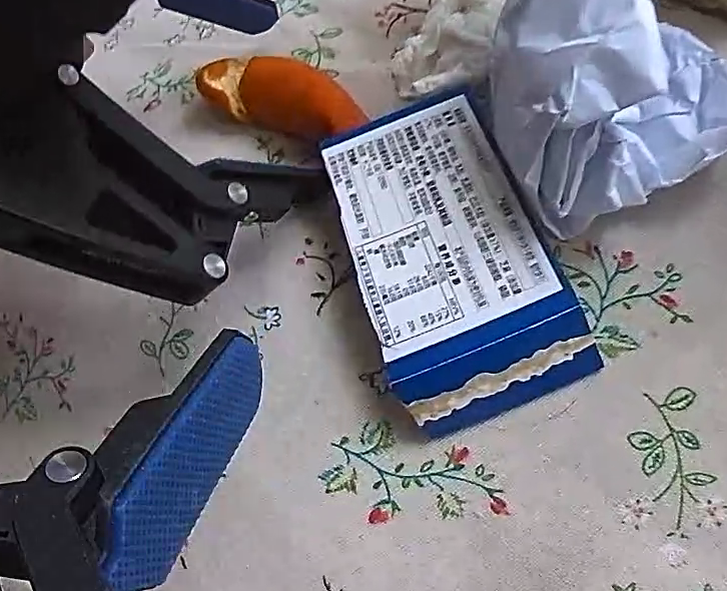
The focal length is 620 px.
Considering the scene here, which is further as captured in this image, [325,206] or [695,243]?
[325,206]

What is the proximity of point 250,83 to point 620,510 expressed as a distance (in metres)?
0.195

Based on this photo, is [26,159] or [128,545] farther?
[26,159]

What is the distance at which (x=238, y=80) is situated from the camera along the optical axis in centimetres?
24.1

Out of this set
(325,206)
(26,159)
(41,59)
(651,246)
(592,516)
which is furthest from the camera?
(325,206)

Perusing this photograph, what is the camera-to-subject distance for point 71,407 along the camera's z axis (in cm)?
21.2

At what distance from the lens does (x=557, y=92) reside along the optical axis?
5.73 inches

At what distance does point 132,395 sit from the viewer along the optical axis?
0.207m

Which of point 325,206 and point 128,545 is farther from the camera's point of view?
point 325,206

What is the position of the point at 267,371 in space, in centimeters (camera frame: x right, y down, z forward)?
(-3.1, 2.5, 19.9)

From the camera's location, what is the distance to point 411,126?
0.654 feet

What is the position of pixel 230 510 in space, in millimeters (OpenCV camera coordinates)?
(-44, 67, 183)

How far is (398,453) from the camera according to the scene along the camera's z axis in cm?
17.8

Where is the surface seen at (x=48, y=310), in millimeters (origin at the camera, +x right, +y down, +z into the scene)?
(-130, 12, 231)

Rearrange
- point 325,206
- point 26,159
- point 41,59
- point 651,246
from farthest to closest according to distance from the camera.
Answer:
point 325,206 > point 651,246 > point 26,159 > point 41,59

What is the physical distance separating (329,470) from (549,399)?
68 mm

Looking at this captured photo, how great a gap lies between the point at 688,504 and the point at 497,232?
0.096m

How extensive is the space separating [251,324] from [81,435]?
8.0 centimetres

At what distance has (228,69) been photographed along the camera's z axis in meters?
0.241

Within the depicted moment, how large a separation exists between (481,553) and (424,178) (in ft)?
0.371

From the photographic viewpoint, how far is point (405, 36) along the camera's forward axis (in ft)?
0.780

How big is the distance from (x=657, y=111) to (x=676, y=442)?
103 mm

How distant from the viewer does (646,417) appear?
16.0 centimetres
